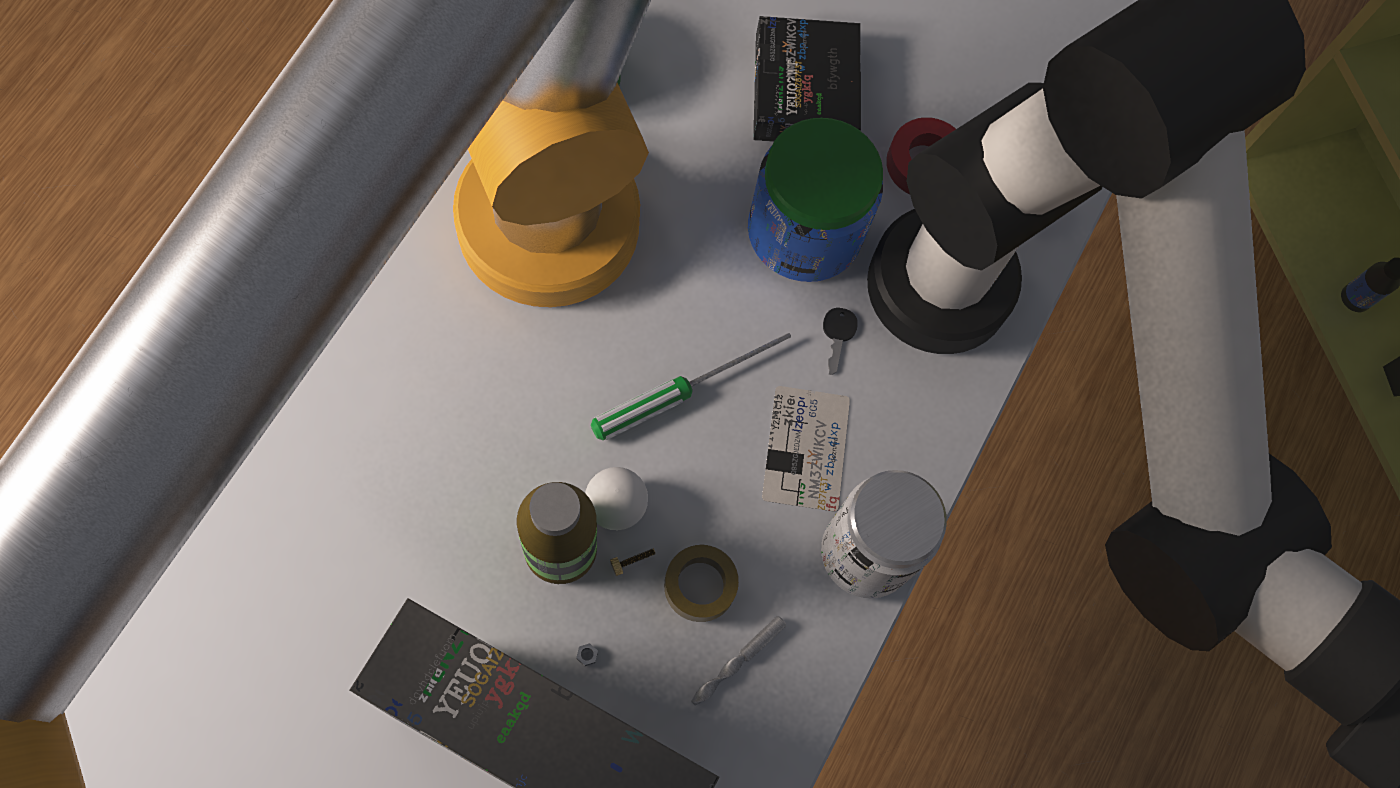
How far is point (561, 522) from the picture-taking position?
800 mm

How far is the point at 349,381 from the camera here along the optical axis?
3.089 ft

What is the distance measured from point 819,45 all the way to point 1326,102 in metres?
1.29

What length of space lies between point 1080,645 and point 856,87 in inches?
43.54

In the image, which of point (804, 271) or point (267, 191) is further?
point (804, 271)

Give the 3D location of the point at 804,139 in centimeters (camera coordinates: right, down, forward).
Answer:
(7.1, -17.4, 91.6)

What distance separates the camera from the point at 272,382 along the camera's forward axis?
0.54m

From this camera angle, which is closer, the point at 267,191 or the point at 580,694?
the point at 267,191

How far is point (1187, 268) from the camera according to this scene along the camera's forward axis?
66.2cm

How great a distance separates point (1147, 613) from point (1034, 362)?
4.092ft

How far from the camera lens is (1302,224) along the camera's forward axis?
6.826 feet

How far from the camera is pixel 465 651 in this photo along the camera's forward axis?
2.399 feet

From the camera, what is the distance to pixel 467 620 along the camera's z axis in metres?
0.89

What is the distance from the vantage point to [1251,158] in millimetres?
2112

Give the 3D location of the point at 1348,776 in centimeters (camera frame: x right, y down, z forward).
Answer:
(88.6, 52.2, 182.9)

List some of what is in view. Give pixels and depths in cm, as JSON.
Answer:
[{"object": "bolt", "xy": [629, 561], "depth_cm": 90.6}]

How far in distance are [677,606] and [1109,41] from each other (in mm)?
454

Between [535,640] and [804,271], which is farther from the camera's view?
[804,271]
